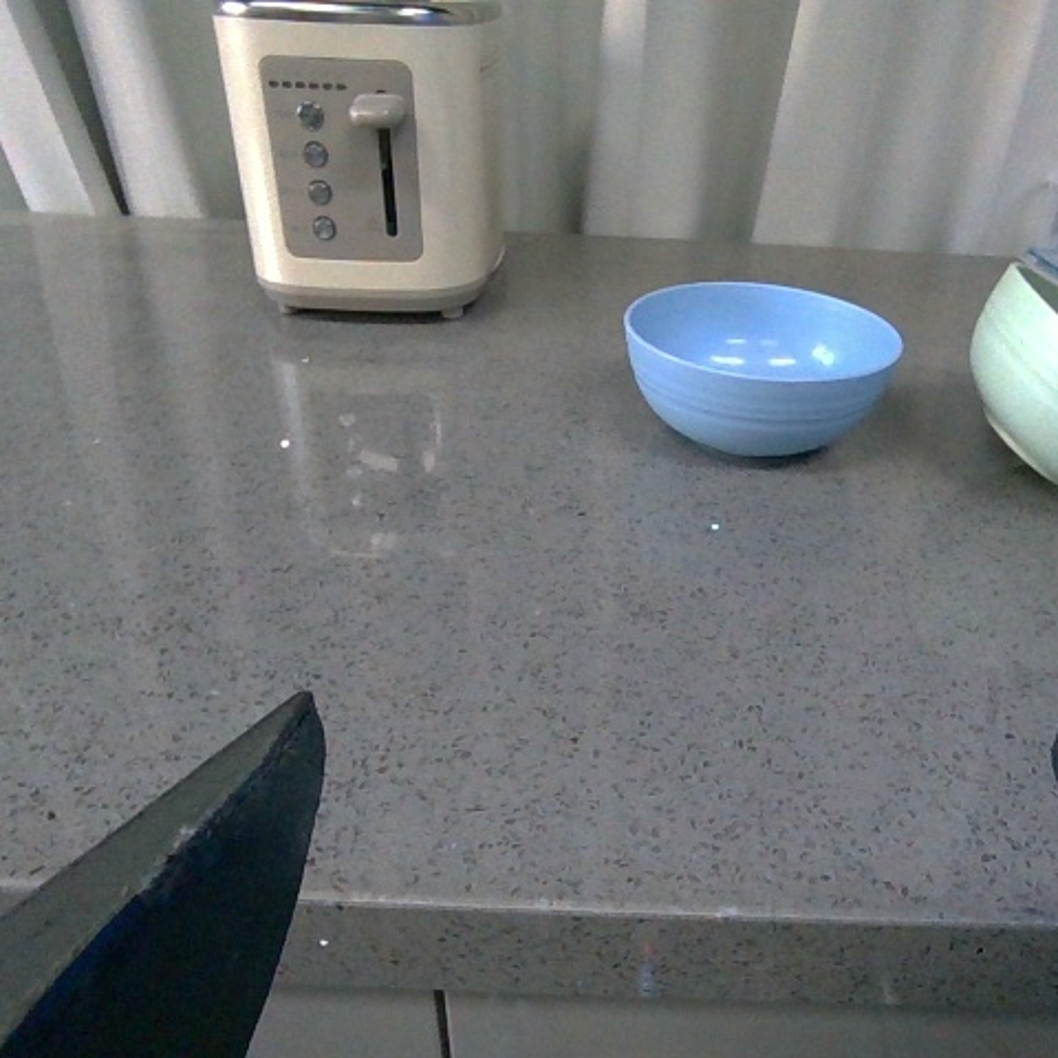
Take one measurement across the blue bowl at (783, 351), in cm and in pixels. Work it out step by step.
Physical size ≈ 11.4 cm
Edges: (633, 369), (891, 369)
Size in the image = 891 - 633 = 258 px
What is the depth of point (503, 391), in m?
0.489
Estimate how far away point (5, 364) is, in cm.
50.0
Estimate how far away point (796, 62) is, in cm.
69.9
